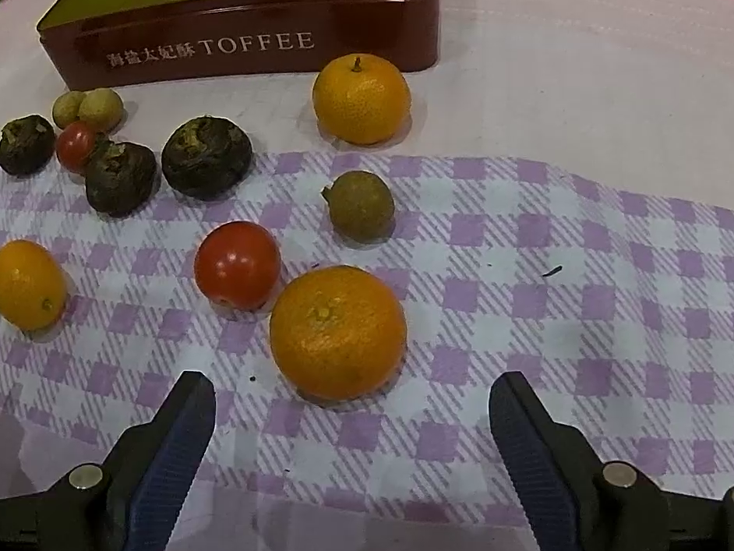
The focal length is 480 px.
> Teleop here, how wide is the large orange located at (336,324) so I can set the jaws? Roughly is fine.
40mm.
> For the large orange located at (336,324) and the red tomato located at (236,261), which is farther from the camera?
The red tomato.
